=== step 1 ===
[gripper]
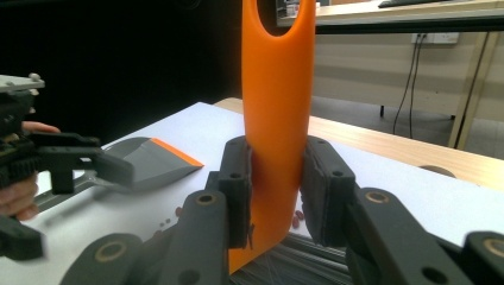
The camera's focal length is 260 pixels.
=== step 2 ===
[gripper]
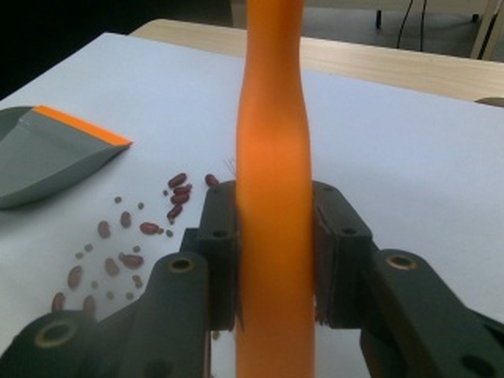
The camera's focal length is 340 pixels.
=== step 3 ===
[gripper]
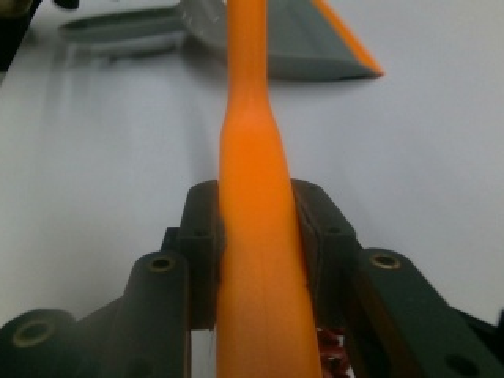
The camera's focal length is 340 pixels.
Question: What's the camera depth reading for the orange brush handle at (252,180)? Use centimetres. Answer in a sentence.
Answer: The orange brush handle at (252,180) has a depth from the camera of 9.4 centimetres.

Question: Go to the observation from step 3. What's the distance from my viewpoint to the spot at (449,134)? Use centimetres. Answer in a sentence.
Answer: The distance between the lens and the spot at (449,134) is 23.5 centimetres.

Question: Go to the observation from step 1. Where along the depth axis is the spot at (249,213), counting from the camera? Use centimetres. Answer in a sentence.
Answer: The estimated depth of the spot at (249,213) from the camera is 7.8 centimetres.

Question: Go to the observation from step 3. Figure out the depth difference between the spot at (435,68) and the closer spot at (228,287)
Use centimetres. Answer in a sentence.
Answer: The range offset of the spot at (435,68) beyond the spot at (228,287) is 20.5 centimetres.

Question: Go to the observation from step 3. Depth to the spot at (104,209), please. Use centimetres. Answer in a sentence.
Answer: The range from the camera to the spot at (104,209) is 20.1 centimetres.

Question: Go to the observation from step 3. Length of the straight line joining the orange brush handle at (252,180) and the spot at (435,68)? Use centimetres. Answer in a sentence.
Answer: From the orange brush handle at (252,180) to the spot at (435,68) it is 25.5 centimetres.

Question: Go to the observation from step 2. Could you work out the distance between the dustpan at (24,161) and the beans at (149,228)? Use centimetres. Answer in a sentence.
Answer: Going straight from the dustpan at (24,161) to the beans at (149,228) covers 19.1 centimetres.

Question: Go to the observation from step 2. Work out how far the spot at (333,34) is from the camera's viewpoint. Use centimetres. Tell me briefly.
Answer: The spot at (333,34) is at a depth of 172.0 centimetres.

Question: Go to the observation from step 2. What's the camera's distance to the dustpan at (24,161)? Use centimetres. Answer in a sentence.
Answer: From the look of it, the dustpan at (24,161) is 34.7 centimetres from the camera.

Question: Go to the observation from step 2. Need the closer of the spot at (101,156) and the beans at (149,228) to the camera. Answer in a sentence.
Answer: Of the spot at (101,156) and the beans at (149,228), the shallower in depth is the beans at (149,228).

